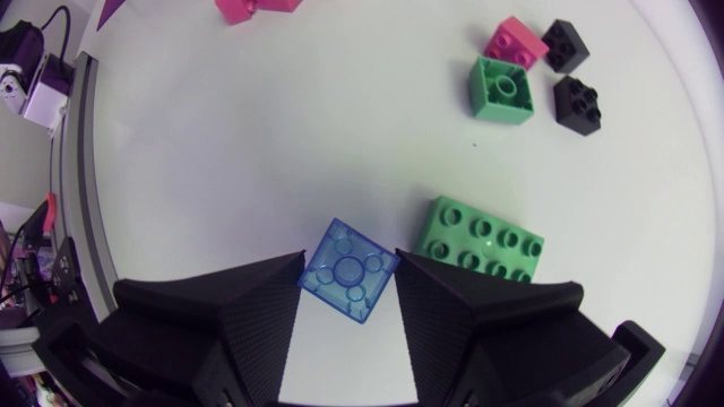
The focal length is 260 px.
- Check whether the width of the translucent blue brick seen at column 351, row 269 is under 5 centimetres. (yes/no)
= yes
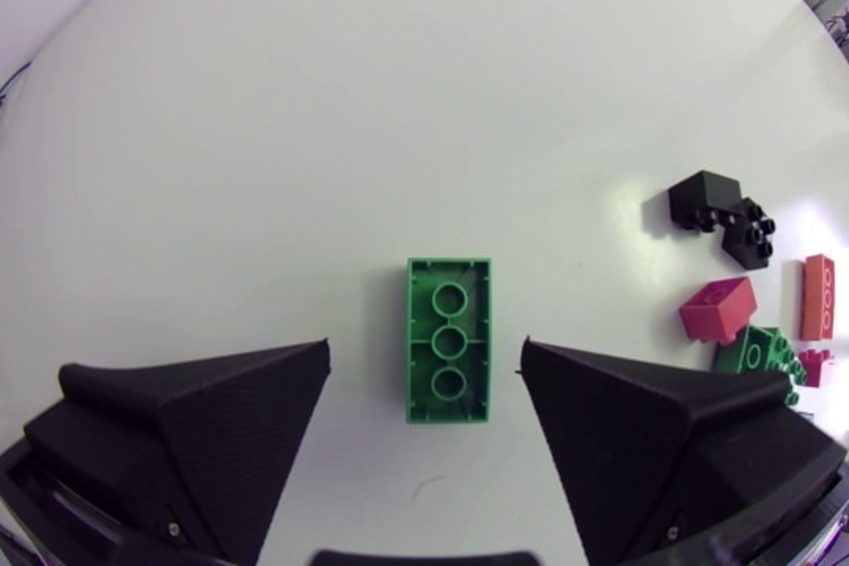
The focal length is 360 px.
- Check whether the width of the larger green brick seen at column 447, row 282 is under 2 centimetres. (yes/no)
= no
